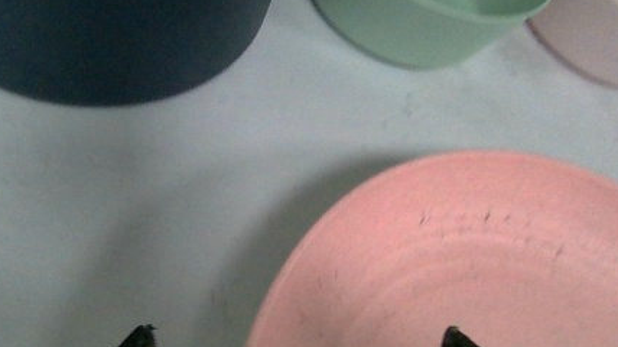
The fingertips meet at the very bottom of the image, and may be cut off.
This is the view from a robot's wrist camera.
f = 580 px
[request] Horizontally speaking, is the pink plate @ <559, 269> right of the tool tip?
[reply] Yes.
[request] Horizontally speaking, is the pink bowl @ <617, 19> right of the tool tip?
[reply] Yes.
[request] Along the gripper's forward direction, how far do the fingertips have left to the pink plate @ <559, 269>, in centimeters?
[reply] Around 10.3 cm forward.
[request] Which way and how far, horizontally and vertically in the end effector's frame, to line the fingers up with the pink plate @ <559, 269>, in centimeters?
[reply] Move the gripper 11.7 cm right and 6.2 cm down.
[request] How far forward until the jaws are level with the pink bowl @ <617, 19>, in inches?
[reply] I'd say 8.2 in.
